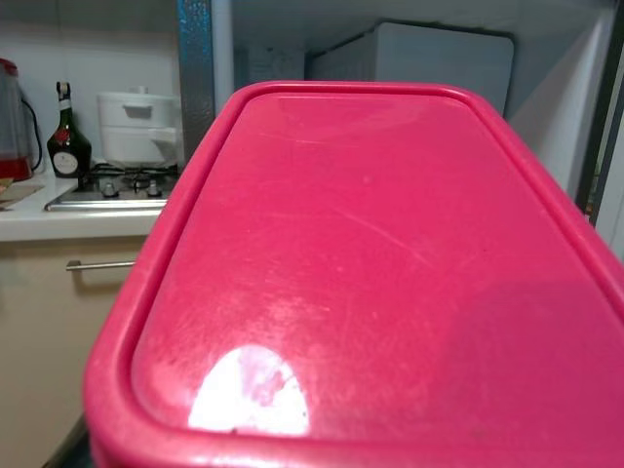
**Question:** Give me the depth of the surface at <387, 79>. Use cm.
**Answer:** 42.5

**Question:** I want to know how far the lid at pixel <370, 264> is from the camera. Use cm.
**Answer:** 7.7

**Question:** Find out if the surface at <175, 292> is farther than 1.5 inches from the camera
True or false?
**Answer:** True

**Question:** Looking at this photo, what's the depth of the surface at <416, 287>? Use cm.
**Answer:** 7.3

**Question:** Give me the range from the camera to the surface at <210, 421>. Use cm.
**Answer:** 5.1

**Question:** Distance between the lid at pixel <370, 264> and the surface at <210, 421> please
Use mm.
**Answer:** 40

